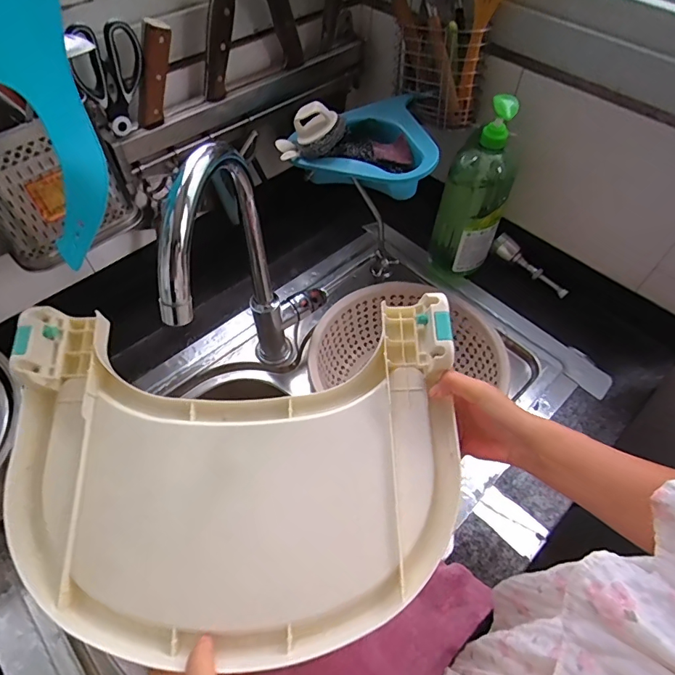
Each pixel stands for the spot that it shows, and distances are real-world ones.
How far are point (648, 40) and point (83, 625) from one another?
0.860m

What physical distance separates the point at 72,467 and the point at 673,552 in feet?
1.587

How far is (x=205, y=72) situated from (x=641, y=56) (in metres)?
0.564

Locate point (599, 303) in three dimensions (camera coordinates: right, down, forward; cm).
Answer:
(43.2, -5.7, 74.2)

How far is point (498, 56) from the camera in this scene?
2.167 feet

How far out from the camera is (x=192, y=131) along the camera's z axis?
2.408 ft

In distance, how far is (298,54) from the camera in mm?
693

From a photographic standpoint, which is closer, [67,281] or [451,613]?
[451,613]

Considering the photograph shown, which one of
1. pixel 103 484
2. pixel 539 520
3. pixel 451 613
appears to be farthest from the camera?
pixel 539 520

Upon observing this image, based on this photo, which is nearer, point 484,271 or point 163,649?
point 163,649

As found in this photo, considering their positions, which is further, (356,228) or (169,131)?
(356,228)

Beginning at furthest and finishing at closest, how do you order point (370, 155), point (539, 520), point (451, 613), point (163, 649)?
point (370, 155)
point (539, 520)
point (451, 613)
point (163, 649)

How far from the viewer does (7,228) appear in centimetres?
50.5

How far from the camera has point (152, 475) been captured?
0.451 m

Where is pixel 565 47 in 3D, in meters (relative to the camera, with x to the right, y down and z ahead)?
(0.323, -0.411, 0.639)

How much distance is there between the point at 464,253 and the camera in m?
0.749

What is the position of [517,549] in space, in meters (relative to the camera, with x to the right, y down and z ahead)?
(0.217, 0.255, 0.545)

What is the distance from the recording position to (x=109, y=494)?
44.2cm

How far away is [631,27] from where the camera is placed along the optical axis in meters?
0.542

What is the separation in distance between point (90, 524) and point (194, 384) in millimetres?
270

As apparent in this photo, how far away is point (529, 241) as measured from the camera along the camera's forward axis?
0.778 meters

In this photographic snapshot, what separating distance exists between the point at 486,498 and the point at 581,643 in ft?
1.160

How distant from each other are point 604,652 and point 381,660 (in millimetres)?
319
